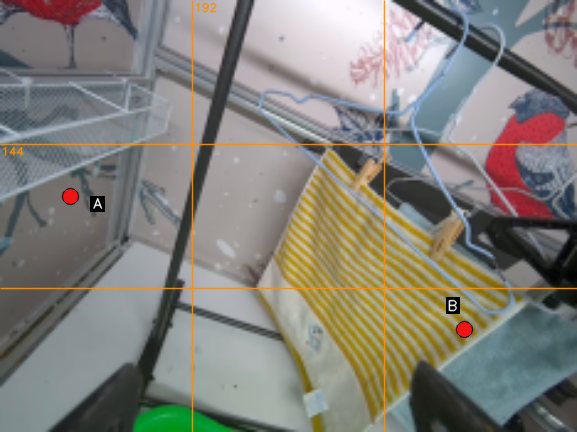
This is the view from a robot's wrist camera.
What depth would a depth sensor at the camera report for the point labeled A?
That's 480 millimetres.
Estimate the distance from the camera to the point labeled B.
Somewhere near 341 millimetres.
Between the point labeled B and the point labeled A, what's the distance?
roughly 648 millimetres
